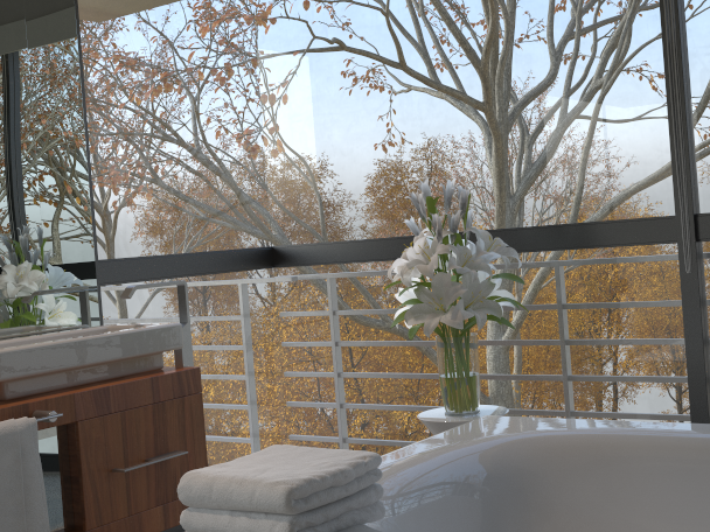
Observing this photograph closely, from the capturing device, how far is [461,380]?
3.39 metres

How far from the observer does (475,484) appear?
2.74m

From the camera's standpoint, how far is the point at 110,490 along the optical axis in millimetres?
3091

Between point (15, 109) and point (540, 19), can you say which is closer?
point (15, 109)

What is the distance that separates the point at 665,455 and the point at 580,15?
51.2 feet

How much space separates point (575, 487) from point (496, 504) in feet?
0.74

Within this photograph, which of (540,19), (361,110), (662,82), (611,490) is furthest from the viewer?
(361,110)

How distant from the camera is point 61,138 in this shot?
11.7ft

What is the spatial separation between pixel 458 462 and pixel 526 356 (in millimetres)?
56799

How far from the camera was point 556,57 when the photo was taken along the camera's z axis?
56.2 feet

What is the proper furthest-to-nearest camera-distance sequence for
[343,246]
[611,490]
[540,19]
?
[540,19] → [343,246] → [611,490]

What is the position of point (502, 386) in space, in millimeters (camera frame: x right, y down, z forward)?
(2328, 1901, 16287)

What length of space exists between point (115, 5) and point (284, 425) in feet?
103

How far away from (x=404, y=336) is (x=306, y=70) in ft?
33.7

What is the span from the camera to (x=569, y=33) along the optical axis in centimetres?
1705

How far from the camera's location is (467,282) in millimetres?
3363

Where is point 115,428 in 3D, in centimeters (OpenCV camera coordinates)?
(-71, 48, 311)

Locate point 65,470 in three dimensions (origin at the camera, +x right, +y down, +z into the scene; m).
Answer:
(-0.83, 0.59, 3.03)

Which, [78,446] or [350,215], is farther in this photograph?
[350,215]

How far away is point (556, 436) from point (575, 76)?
10.6ft

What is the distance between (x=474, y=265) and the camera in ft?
11.0

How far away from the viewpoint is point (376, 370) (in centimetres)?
4228

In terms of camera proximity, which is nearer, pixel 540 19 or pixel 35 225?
pixel 35 225
